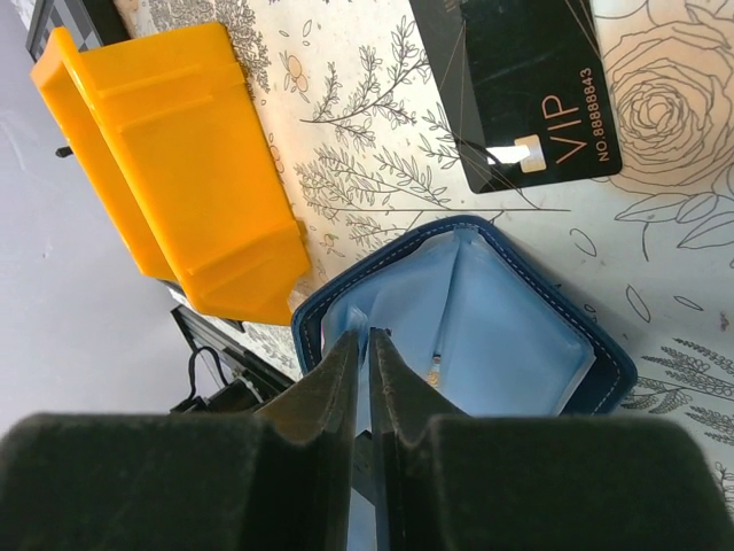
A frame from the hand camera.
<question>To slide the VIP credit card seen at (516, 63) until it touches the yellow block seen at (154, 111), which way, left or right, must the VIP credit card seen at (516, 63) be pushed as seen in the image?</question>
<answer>left</answer>
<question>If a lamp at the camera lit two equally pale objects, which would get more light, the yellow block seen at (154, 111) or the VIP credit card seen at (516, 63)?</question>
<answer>the VIP credit card</answer>
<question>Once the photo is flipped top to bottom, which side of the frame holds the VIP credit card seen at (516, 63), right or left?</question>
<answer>right</answer>
